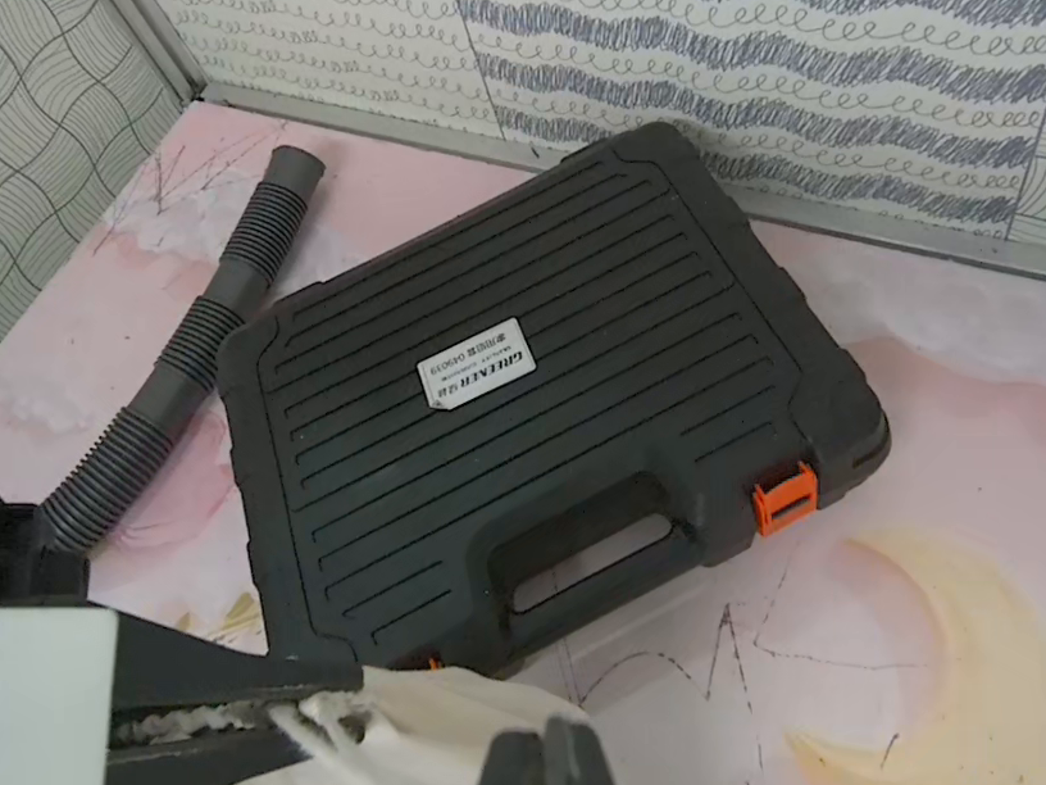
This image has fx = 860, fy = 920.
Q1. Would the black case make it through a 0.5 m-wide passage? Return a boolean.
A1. True

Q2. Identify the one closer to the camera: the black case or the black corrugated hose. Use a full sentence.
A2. From the camera's viewpoint, the closer of the black case and the black corrugated hose is the black case.

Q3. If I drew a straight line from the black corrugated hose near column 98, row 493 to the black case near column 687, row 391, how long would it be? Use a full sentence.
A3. From the black corrugated hose near column 98, row 493 to the black case near column 687, row 391 it is 0.419 m.

